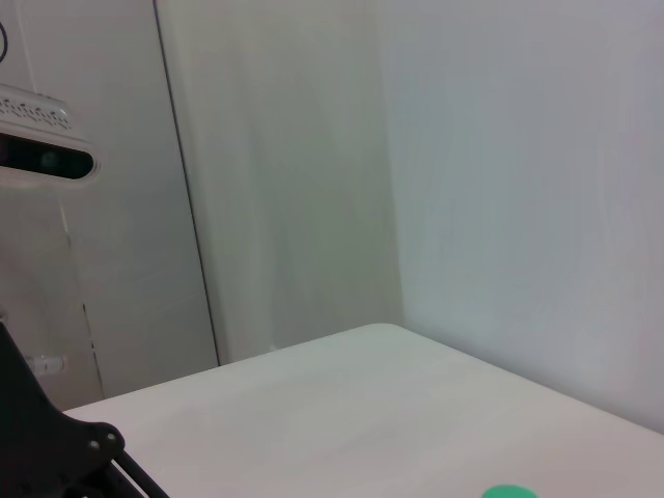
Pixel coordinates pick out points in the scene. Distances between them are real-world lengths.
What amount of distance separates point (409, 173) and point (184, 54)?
1.14 m

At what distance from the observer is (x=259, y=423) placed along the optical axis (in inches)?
23.02

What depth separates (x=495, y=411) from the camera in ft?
1.85

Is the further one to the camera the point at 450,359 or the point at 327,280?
the point at 327,280

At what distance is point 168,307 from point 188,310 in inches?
2.56

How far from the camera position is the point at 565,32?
1.641 feet

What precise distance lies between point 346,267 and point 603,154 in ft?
2.12

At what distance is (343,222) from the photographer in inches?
42.01

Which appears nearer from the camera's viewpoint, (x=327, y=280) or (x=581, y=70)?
(x=581, y=70)

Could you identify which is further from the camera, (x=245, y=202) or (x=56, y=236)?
(x=56, y=236)

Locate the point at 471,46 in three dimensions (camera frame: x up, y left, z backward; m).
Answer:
(0.194, -0.125, -0.599)

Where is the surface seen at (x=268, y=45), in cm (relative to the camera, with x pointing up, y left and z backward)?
(38.5, 13.2, -117.9)

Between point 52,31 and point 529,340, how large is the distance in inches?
67.10

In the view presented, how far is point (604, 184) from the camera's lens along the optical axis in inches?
19.55

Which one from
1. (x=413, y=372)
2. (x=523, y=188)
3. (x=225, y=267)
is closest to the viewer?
(x=523, y=188)

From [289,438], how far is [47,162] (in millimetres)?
313

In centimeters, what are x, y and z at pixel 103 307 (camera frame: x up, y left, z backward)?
(-18.7, 77.6, -208.2)

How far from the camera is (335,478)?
48.5cm

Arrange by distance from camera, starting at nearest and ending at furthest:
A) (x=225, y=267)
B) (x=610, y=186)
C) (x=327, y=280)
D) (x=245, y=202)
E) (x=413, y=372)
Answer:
(x=610, y=186) < (x=413, y=372) < (x=327, y=280) < (x=245, y=202) < (x=225, y=267)

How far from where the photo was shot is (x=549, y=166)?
542 mm

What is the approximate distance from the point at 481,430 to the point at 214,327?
1634 mm

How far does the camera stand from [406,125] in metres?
0.72

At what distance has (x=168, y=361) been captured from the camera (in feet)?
7.09
